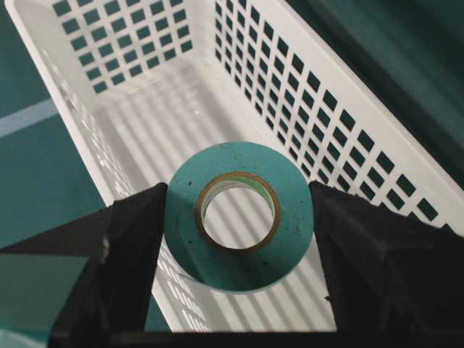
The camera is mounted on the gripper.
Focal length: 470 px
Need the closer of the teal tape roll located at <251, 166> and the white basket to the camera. the teal tape roll
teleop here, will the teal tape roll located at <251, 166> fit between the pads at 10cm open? yep
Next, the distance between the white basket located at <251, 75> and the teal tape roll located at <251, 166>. 19cm
